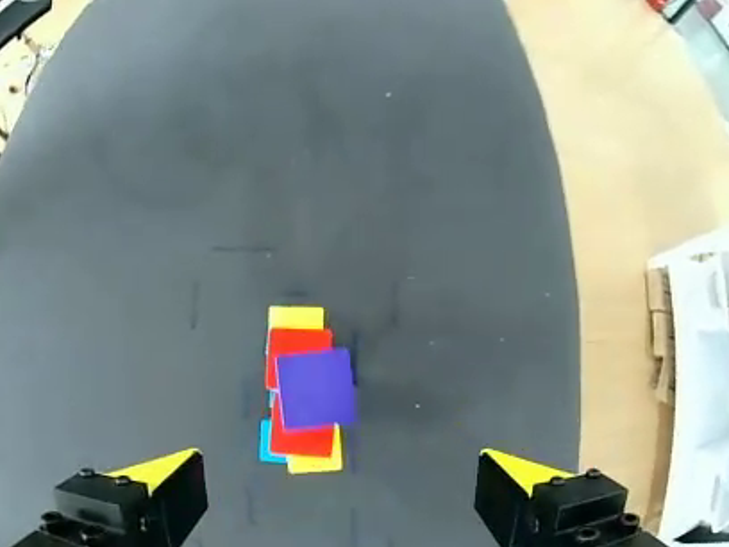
required jaw opening for the purple cube - 38 millimeters
